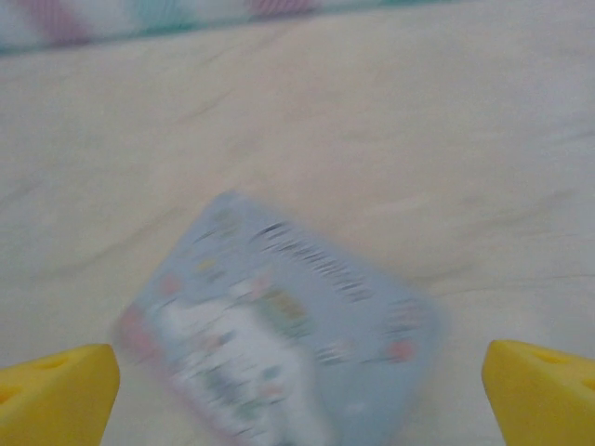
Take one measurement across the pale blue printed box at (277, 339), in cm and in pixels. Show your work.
Real size ~ 17.5 cm
Opposite edges: (157, 270), (403, 413)
Size in the image = sqrt((403 - 157)**2 + (413 - 270)**2) = 285 px
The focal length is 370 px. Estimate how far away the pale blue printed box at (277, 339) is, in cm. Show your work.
Distance from the camera = focal length * real size / size in the image = 370 * 17.5 / 285 = 22.7 cm
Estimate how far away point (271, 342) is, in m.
0.213
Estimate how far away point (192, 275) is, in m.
0.243
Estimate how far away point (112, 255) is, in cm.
35.8
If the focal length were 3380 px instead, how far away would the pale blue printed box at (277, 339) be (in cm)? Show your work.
Distance from the camera = focal length * real size / size in the image = 3380 * 17.5 / 285 = 207.5 cm
